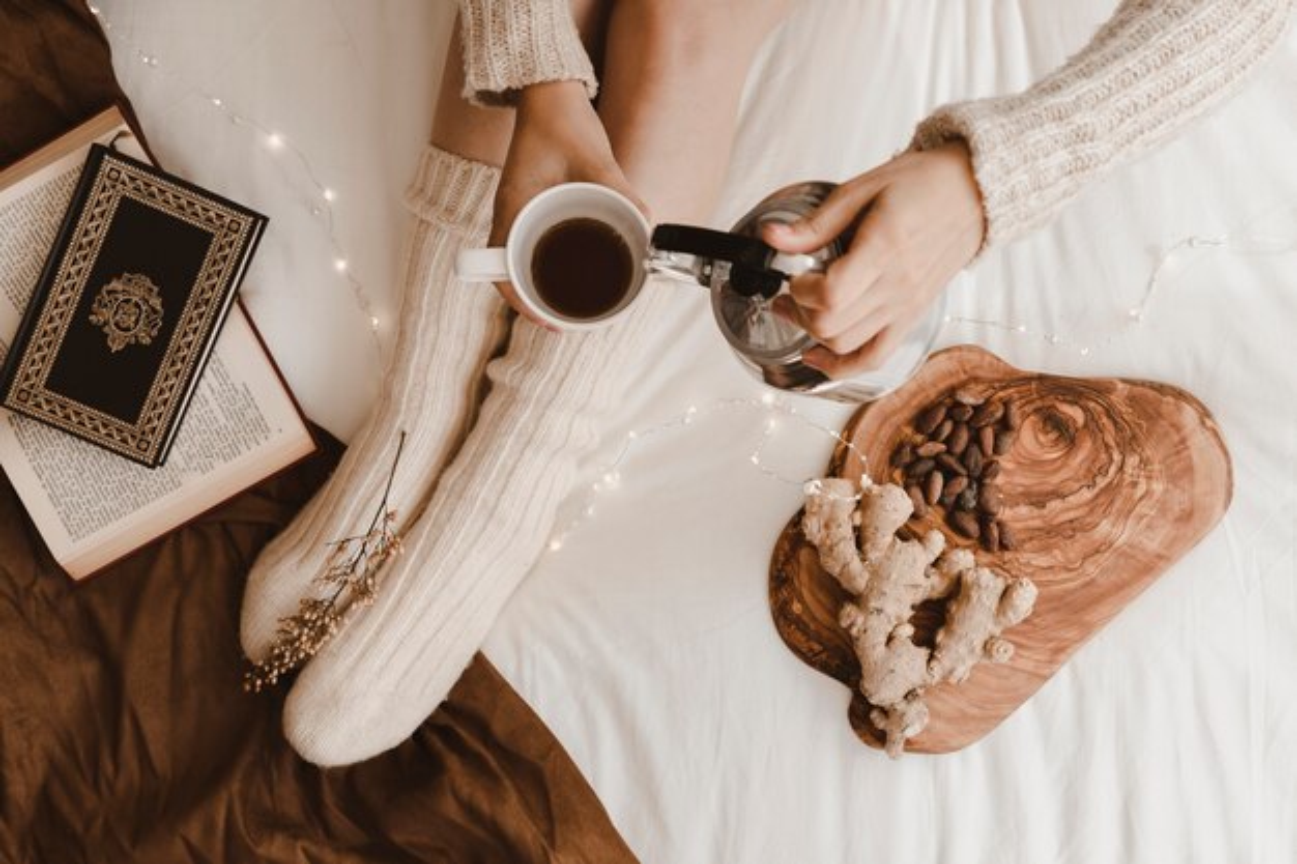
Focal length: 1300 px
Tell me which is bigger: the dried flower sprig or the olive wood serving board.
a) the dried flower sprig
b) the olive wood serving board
b)
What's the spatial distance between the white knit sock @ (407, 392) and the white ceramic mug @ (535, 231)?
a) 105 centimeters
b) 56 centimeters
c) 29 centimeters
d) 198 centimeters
c)
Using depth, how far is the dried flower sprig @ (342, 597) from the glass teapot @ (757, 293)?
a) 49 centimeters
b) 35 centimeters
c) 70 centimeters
a)
